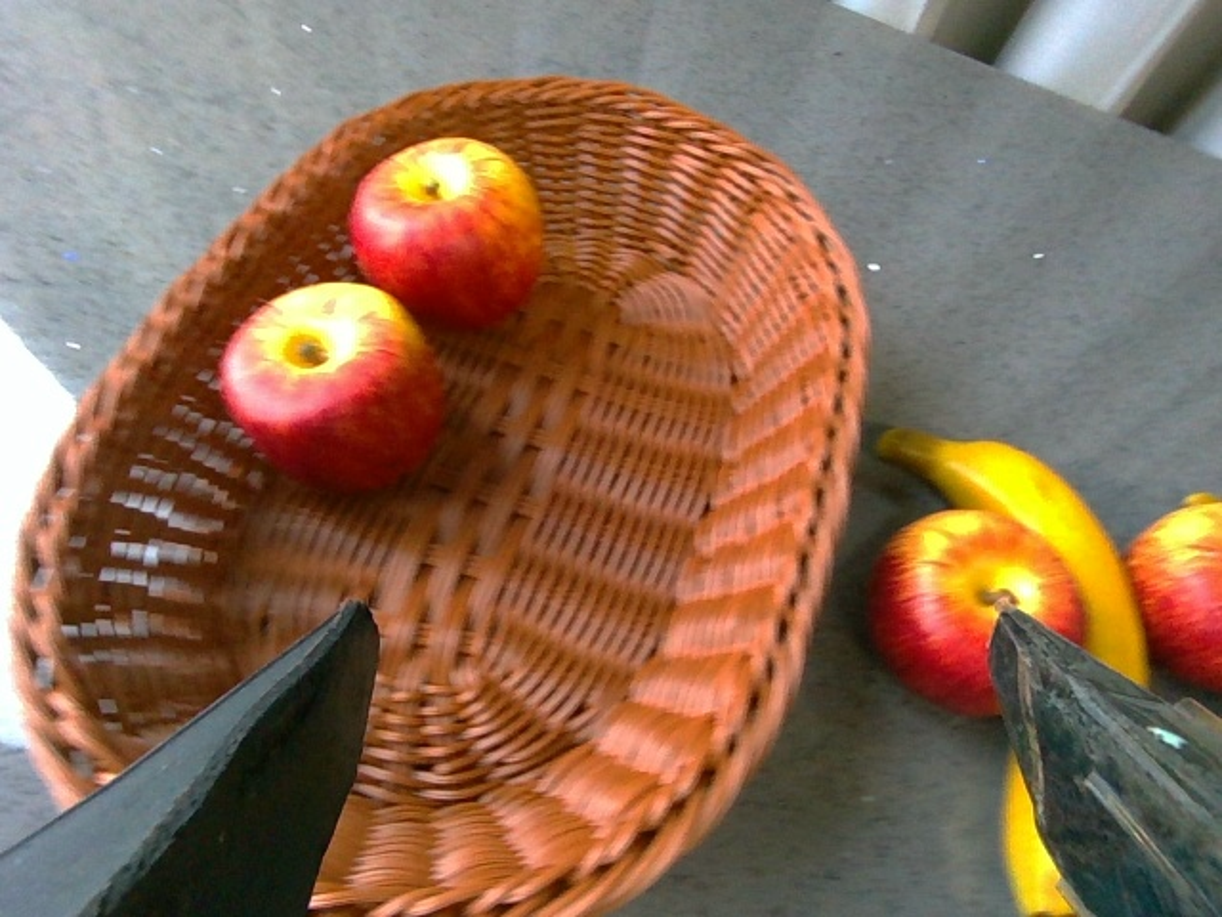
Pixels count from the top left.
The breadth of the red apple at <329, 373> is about 0.06 m.
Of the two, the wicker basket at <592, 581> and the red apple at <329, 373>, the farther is the wicker basket.
